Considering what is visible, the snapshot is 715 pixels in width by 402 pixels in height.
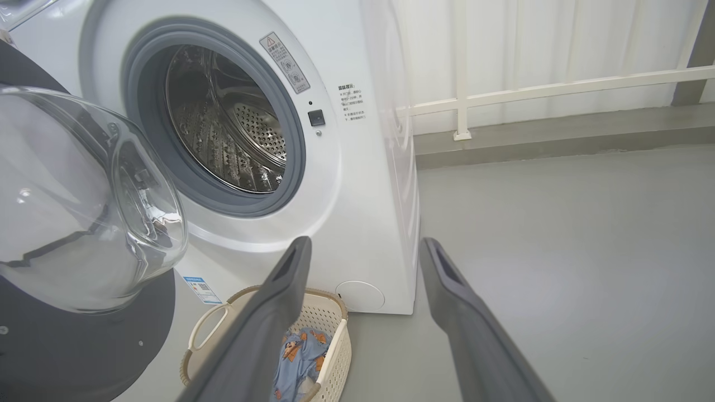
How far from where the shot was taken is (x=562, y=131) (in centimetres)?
103.9

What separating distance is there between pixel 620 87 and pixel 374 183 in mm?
1107

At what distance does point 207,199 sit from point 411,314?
470mm

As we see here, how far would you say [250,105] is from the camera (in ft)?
2.362

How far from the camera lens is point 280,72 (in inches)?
14.46

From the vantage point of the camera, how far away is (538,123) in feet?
3.736

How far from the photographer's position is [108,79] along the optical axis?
0.427m

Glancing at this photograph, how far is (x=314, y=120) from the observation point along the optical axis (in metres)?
0.395

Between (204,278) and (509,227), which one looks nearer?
(204,278)

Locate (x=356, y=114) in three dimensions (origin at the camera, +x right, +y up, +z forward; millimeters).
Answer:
(1, 113, 359)

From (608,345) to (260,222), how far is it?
66.5 centimetres

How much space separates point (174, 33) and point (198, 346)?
52.6 centimetres

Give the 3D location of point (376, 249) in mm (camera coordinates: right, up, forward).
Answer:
(36, -87, 484)

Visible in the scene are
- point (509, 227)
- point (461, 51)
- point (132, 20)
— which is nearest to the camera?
point (132, 20)

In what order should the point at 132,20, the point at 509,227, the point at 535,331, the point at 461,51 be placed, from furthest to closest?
1. the point at 461,51
2. the point at 509,227
3. the point at 535,331
4. the point at 132,20

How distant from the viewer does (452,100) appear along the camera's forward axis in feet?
3.464

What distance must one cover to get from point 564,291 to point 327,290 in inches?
19.61

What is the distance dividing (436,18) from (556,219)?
0.783 metres

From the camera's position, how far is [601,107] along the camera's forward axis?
1066 millimetres

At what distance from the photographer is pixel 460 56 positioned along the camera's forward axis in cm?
96.6

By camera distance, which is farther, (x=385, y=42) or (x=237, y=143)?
(x=237, y=143)

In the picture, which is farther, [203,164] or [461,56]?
[461,56]

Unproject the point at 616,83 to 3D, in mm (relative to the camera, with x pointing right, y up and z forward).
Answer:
(913, 413, 917)
